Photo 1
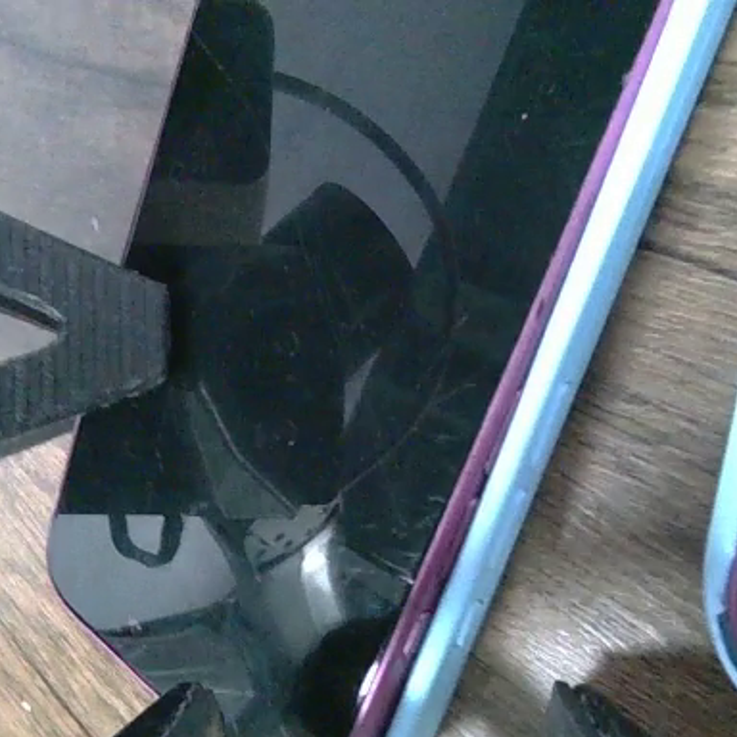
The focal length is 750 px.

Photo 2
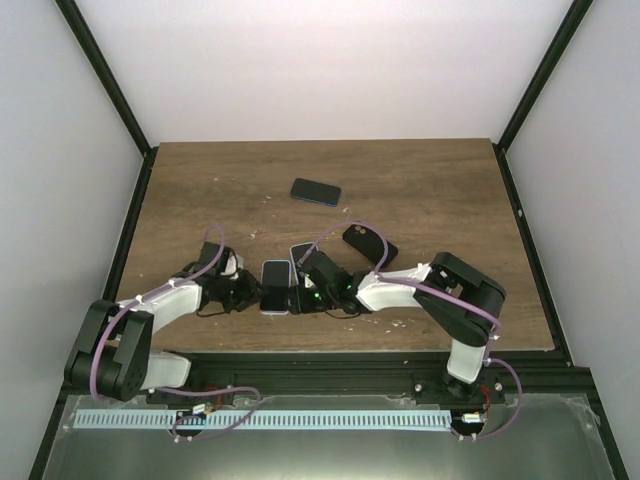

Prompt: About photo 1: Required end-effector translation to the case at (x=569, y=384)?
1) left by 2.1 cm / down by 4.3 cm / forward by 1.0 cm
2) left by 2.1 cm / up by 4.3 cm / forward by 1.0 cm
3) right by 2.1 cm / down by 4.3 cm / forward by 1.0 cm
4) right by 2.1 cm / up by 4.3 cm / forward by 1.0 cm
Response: 4)

